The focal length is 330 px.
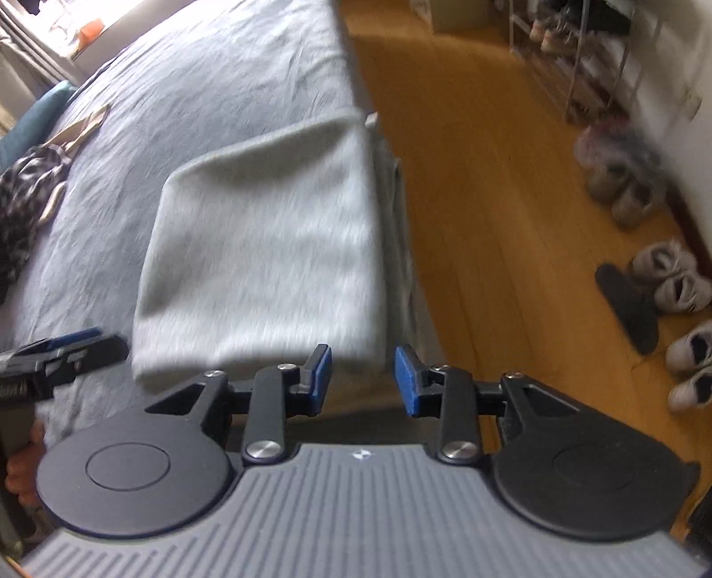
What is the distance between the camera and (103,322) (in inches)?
13.37

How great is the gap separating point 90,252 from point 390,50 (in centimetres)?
128.9

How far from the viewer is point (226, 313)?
0.218m

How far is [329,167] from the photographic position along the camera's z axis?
24.2cm

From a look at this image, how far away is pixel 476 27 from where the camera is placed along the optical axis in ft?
3.673

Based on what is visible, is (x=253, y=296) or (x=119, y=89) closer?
(x=253, y=296)

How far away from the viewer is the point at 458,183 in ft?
2.833

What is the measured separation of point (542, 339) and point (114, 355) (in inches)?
30.94

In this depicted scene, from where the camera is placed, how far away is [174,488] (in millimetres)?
37

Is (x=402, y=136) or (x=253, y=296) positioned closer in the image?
(x=253, y=296)

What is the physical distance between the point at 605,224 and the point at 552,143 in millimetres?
302

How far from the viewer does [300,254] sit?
0.724 ft

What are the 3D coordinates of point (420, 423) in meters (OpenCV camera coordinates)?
(0.047, 0.122, 0.249)

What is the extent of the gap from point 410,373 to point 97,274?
496 millimetres

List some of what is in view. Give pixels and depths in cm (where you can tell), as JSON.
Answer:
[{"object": "floor", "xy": [480, 187], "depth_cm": 84.7}, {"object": "dark spotted cloth", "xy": [21, 208]}, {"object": "pale strap", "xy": [84, 127]}, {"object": "folded cloth", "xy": [263, 249], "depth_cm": 23.3}, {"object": "bed", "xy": [213, 79], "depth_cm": 48.9}]

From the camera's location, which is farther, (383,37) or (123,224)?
(383,37)

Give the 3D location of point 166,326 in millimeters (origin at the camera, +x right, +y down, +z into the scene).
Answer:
(-157, 42, 230)

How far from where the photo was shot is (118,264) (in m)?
0.369
